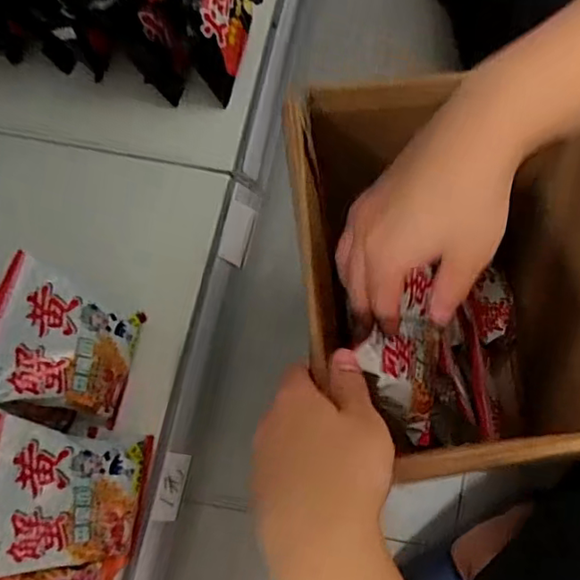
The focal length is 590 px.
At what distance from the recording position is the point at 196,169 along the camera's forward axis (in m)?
0.712

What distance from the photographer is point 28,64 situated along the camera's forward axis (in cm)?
75.9

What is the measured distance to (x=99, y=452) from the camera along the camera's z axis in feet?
1.874

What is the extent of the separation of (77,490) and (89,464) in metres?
0.024

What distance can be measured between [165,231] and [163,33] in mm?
207

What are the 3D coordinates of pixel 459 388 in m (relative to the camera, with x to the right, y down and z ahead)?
(0.188, 0.109, 0.604)

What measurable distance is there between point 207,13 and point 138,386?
1.382 ft

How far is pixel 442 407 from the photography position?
2.051 ft

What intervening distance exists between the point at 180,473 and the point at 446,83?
0.461 metres

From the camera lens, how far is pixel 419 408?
0.448 m

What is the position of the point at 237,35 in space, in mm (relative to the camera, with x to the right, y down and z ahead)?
(-48, -282, 717)

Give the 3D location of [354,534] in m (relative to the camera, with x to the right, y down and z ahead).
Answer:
(0.031, 0.114, 0.259)

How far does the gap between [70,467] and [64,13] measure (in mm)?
472

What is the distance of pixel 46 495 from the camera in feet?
1.761

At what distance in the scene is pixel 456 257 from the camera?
33.6cm

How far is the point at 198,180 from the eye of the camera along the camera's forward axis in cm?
71.5

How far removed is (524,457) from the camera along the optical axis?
1.112ft
